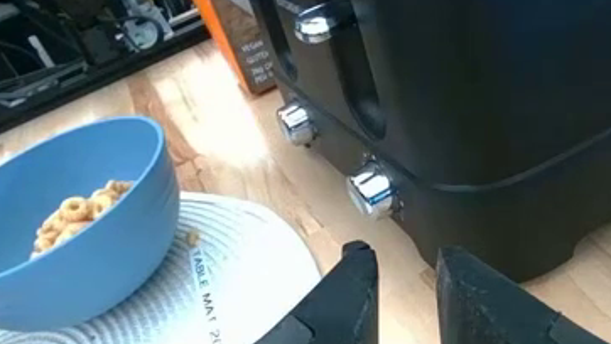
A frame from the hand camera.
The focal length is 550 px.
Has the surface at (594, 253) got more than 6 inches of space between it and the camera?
yes
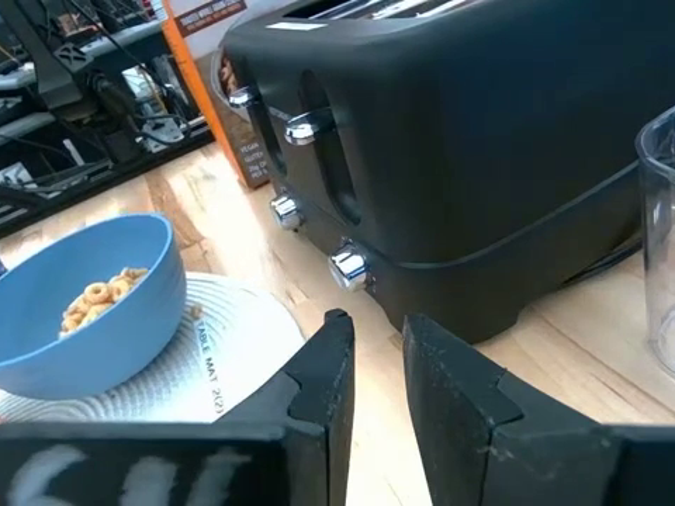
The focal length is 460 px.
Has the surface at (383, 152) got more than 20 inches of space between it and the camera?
no
